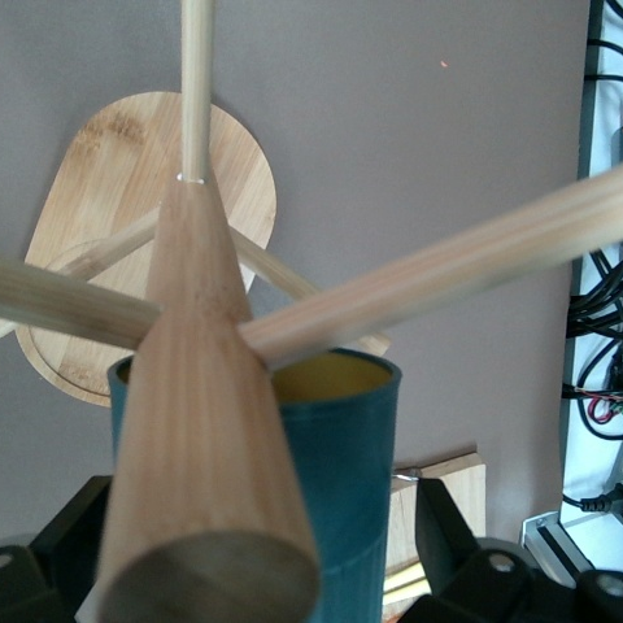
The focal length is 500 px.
1. Current distance from fingertips to the cup at (345,454)? Give it in millimeters.
70 mm.
